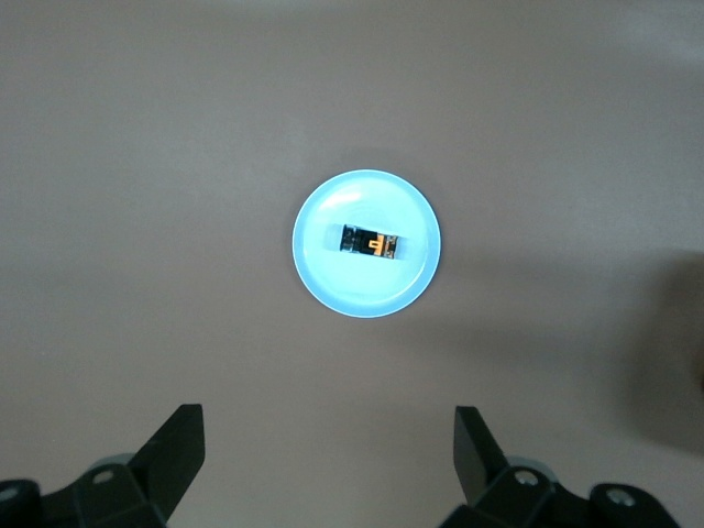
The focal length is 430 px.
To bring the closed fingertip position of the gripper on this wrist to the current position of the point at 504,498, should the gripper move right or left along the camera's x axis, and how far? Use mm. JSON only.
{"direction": "right", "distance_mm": 44}

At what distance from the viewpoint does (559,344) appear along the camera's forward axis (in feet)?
1.807

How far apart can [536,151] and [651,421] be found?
384 millimetres

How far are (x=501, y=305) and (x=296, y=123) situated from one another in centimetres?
35.1

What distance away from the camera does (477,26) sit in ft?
1.675

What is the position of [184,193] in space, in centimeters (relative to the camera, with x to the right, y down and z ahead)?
(-22.7, -10.1, 56.4)

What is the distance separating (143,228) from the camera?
1.885ft

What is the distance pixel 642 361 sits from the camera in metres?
0.545

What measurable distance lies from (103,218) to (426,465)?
1.827 feet

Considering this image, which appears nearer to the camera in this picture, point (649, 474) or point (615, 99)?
point (615, 99)

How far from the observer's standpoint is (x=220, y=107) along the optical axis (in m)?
0.547

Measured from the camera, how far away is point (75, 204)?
578mm

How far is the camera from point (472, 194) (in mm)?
536

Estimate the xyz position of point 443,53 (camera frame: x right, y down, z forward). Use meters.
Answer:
(0.108, -0.263, 0.517)

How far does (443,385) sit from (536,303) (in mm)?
162

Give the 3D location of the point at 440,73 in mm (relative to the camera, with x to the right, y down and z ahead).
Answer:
(104, -240, 521)

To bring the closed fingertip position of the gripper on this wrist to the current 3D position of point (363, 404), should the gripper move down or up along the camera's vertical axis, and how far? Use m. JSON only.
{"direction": "down", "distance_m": 0.123}

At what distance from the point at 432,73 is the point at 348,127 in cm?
12.2

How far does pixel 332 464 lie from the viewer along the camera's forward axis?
1.954 ft

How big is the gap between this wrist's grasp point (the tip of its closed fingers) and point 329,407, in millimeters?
441

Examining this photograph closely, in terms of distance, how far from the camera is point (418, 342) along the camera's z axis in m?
0.565

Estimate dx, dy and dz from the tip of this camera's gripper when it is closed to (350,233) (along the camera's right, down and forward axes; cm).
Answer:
(0.4, -10.5, 35.3)

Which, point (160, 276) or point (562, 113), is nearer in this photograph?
point (562, 113)

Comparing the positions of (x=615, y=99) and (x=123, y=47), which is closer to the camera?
(x=615, y=99)
